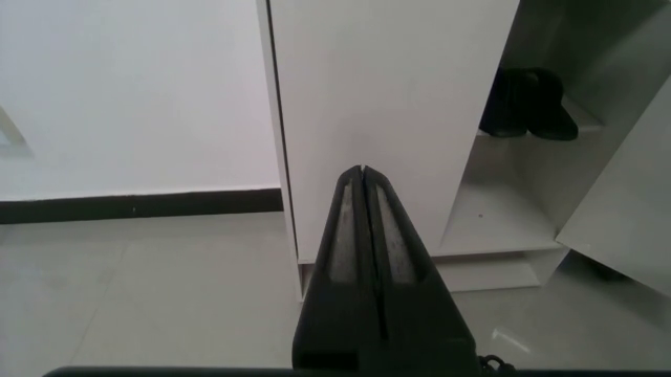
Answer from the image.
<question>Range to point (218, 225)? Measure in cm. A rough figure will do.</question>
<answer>About 91cm.</answer>
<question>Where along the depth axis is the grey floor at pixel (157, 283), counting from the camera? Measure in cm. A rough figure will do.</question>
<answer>About 79cm.</answer>
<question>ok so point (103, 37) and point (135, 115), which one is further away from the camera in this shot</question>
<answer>Point (135, 115).</answer>
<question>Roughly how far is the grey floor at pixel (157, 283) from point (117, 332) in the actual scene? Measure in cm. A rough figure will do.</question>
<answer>About 12cm.</answer>
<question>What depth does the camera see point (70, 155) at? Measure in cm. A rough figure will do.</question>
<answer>About 79cm.</answer>
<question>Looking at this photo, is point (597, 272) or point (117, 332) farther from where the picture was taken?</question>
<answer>Point (597, 272).</answer>
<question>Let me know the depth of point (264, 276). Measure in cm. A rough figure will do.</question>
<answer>About 80cm.</answer>
